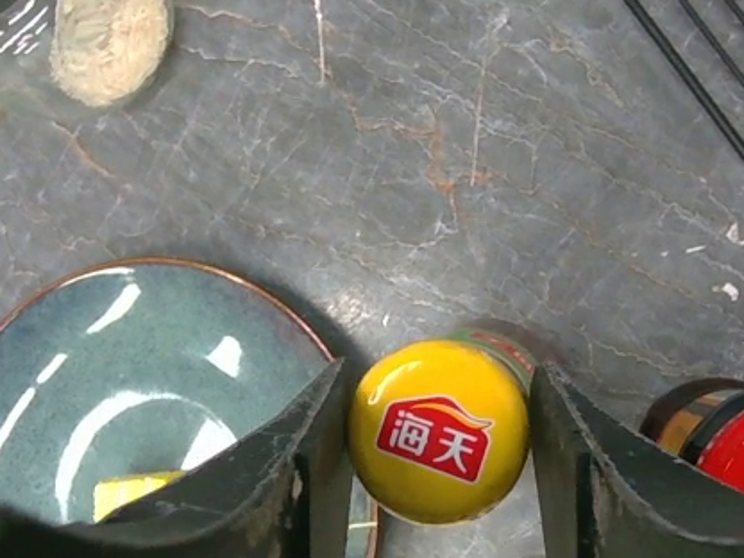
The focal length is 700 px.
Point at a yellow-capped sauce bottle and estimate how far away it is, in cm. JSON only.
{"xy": [439, 417], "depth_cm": 12.3}
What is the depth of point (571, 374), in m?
0.31
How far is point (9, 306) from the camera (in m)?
0.35
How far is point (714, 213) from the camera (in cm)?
30.5
